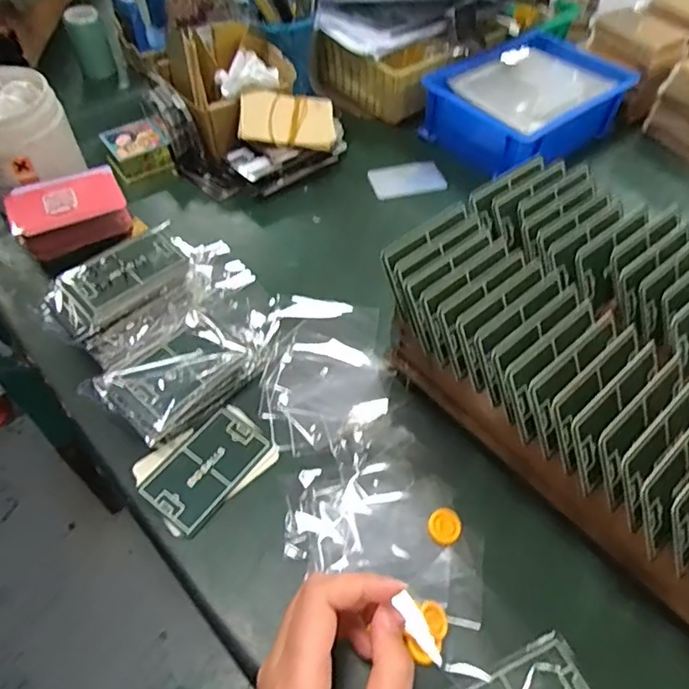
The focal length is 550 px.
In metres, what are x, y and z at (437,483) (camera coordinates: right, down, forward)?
(0.064, 0.096, 0.377)

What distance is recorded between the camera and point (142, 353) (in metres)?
0.408

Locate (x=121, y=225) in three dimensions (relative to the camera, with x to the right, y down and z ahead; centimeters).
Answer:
(-20.5, -11.0, 50.4)

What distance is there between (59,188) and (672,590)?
555mm

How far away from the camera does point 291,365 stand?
0.431 metres

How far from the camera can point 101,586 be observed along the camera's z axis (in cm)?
106.3

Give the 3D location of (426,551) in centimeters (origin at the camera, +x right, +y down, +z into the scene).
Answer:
(5.2, 13.3, 35.0)

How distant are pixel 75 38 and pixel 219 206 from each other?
0.842ft

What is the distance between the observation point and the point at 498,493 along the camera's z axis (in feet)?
1.226

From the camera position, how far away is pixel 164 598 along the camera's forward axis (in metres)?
1.027

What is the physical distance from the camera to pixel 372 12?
25.68 inches

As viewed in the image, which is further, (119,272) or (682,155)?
(682,155)

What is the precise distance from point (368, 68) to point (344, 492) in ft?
1.546

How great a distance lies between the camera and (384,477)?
376 millimetres

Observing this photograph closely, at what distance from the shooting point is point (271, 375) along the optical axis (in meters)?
0.431

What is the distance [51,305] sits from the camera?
16.67 inches

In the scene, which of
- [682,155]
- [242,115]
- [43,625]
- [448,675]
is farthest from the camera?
[43,625]

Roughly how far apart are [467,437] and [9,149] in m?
0.452

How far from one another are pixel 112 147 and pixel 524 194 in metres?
0.416

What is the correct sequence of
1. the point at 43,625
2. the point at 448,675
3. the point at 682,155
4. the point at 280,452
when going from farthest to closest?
the point at 43,625 → the point at 682,155 → the point at 280,452 → the point at 448,675

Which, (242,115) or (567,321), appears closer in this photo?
(567,321)

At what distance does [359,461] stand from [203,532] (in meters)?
0.112

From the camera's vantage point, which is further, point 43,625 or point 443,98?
point 43,625
